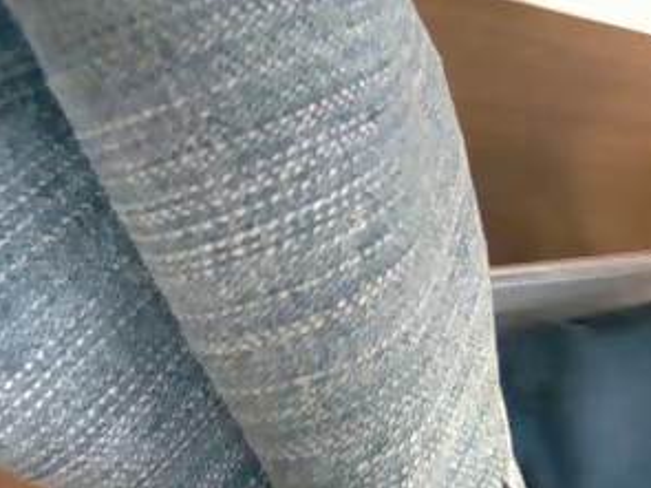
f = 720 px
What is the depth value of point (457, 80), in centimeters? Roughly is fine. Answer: 55 cm
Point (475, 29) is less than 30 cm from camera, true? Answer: no
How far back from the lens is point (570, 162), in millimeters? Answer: 572 mm
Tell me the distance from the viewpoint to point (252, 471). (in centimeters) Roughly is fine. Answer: 7 cm
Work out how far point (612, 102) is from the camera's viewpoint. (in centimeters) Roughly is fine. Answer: 62 cm
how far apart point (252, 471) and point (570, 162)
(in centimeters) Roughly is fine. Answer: 55 cm
